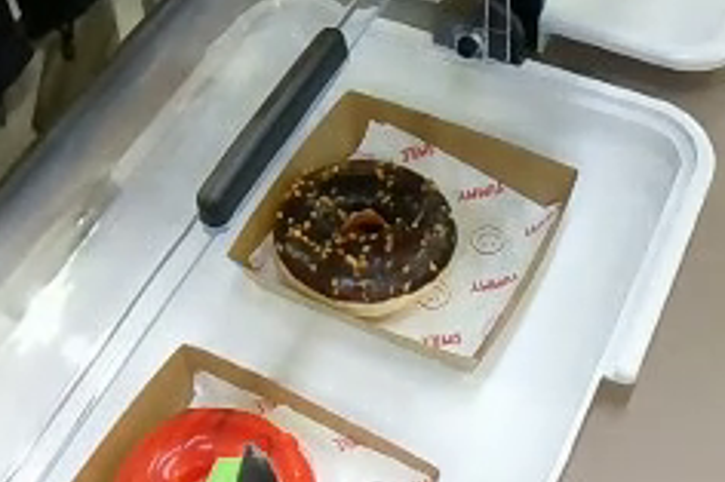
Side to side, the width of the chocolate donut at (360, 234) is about 9.1 cm.
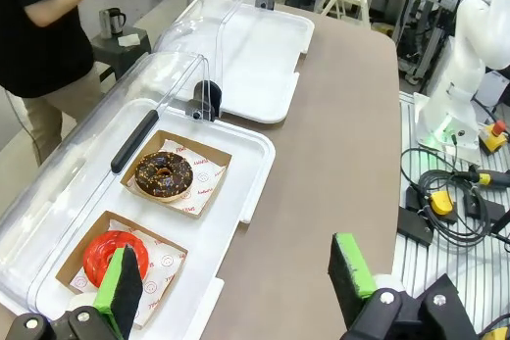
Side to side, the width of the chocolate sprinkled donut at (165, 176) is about 9.1 cm.
